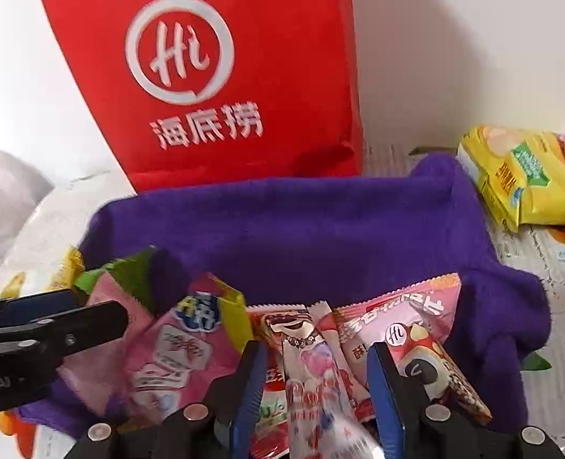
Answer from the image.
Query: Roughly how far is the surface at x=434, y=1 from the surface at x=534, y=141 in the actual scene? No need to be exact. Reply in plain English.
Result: distance from the surface at x=434, y=1 to the surface at x=534, y=141 is roughly 6 inches
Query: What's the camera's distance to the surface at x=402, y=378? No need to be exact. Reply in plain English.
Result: The estimated depth of the surface at x=402, y=378 from the camera is 3 inches.
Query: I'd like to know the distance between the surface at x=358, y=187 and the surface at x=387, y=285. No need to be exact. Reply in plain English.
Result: Measured in 3D, the distance from the surface at x=358, y=187 to the surface at x=387, y=285 is 3 inches.
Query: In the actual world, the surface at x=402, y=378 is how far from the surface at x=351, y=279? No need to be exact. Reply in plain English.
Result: distance from the surface at x=402, y=378 to the surface at x=351, y=279 is roughly 5 inches
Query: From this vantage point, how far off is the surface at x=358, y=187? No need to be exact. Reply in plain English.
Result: Measured from the camera, the surface at x=358, y=187 is 10 inches away.
